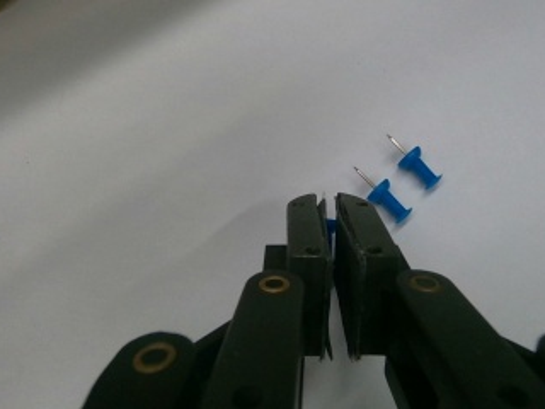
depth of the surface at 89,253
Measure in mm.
116 mm

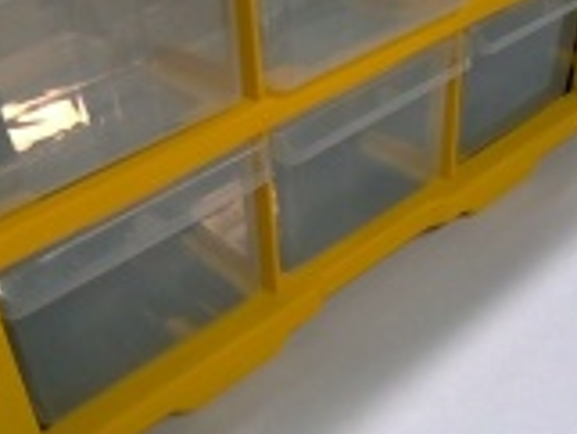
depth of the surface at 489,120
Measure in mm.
426 mm

